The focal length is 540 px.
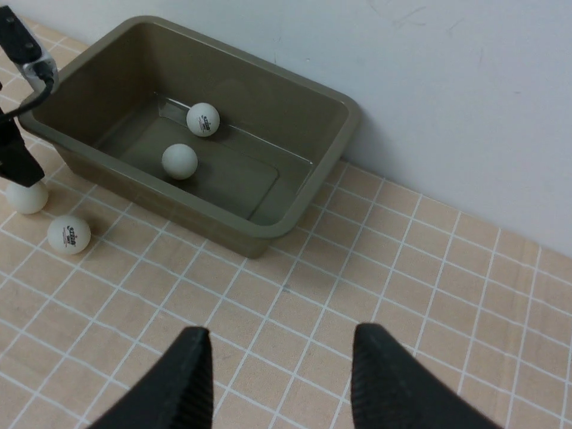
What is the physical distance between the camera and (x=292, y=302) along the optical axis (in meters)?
0.541

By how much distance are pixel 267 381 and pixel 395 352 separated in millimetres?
408

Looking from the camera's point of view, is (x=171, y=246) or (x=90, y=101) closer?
(x=171, y=246)

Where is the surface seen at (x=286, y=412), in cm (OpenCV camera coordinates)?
(0.1, 17.4, 47.2)

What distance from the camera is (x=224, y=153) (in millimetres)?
656

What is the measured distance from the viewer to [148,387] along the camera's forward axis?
88 mm

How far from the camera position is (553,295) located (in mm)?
593

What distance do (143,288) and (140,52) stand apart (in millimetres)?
306

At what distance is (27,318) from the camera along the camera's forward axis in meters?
0.490

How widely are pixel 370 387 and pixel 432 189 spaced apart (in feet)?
1.908

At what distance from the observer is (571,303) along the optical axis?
590 mm

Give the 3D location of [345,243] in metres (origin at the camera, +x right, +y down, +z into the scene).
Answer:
(0.066, 0.032, 0.597)

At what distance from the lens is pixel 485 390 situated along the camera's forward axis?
1.684 ft

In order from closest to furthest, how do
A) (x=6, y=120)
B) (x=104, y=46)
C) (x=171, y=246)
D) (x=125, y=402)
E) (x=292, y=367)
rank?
(x=125, y=402)
(x=6, y=120)
(x=292, y=367)
(x=171, y=246)
(x=104, y=46)

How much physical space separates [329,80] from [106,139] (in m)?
0.272

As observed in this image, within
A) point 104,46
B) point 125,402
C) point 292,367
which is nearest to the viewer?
point 125,402

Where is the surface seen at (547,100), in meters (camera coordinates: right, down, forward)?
(0.244, -0.106, 0.519)

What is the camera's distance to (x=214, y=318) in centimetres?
51.8

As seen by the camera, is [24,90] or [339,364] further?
[24,90]

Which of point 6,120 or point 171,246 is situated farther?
point 171,246

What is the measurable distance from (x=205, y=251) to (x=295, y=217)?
122mm

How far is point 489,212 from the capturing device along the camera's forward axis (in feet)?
2.107

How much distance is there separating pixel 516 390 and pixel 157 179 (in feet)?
1.285
